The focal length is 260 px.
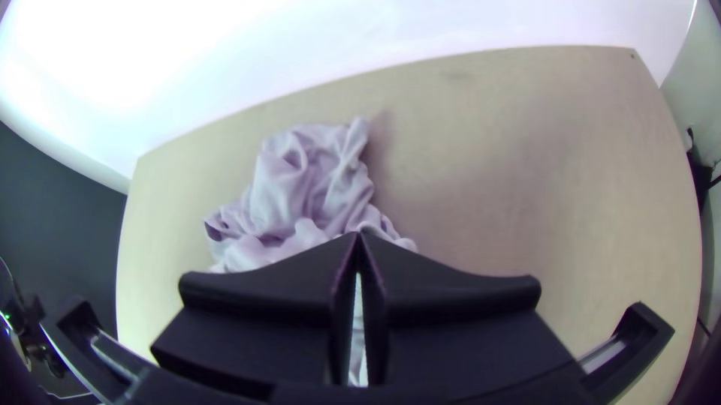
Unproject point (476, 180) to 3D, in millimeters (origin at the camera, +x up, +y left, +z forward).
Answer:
(-9, -108, 221)

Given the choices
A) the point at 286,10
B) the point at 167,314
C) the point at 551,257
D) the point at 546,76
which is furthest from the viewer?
the point at 167,314

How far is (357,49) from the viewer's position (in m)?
0.318

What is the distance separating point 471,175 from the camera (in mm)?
224

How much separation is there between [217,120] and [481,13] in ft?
1.555

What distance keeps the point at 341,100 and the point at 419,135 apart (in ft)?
0.386

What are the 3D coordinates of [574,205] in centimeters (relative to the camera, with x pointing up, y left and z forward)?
(-3.1, -19.5, 17.1)

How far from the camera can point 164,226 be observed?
0.396m

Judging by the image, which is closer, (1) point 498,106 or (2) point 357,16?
(1) point 498,106

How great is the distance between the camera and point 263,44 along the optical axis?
307mm

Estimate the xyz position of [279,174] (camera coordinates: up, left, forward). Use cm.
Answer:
(-0.3, 8.0, 25.4)

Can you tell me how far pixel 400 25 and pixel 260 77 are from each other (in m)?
0.220

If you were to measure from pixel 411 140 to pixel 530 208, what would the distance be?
0.137m

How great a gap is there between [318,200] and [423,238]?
0.109 meters

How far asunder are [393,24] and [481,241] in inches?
10.38

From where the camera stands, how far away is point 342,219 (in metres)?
0.234

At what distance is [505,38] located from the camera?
0.871 feet

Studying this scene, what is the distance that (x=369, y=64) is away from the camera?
0.330 meters

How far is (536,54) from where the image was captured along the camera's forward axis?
9.39 inches

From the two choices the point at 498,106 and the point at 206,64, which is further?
the point at 206,64

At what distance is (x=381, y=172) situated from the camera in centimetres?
26.2

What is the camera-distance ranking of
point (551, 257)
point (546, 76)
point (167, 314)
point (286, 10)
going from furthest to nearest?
point (167, 314) → point (286, 10) → point (546, 76) → point (551, 257)

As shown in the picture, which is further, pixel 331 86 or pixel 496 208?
pixel 331 86
